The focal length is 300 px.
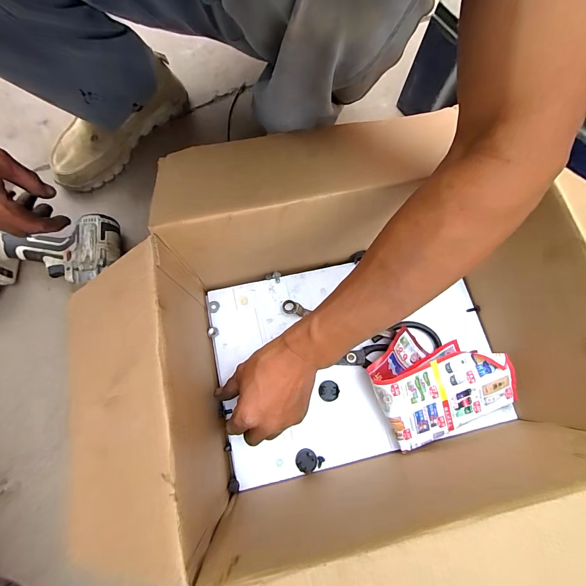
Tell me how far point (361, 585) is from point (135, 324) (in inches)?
10.24

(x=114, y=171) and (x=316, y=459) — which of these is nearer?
(x=316, y=459)

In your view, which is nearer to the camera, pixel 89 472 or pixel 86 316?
pixel 89 472

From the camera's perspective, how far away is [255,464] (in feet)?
1.250

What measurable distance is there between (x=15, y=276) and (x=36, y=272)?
2.6 cm

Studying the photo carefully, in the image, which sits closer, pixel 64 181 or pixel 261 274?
pixel 261 274

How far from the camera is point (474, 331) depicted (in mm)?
448

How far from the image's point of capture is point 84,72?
0.374 meters

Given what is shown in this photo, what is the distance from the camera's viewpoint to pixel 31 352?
1.510 feet

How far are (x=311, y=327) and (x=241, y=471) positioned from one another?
0.723ft

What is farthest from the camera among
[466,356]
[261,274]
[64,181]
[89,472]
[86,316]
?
[64,181]

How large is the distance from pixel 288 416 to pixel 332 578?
5.44 inches

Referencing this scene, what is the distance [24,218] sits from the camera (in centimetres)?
33.3

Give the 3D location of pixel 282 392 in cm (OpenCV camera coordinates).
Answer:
(-1.1, 10.4, 31.8)

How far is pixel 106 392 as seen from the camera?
0.269 meters

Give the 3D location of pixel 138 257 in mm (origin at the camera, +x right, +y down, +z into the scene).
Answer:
(-139, -32, 273)

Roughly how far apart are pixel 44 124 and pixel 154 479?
2.187 ft

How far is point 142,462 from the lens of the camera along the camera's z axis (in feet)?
0.774

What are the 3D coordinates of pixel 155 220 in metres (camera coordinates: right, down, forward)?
(-0.126, -0.067, 0.279)

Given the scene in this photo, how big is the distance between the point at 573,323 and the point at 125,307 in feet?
1.416

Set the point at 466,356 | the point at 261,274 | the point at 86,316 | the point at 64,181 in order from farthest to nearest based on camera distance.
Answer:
the point at 64,181
the point at 261,274
the point at 466,356
the point at 86,316

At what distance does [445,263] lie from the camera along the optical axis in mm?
238

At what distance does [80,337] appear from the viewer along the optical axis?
0.303 m
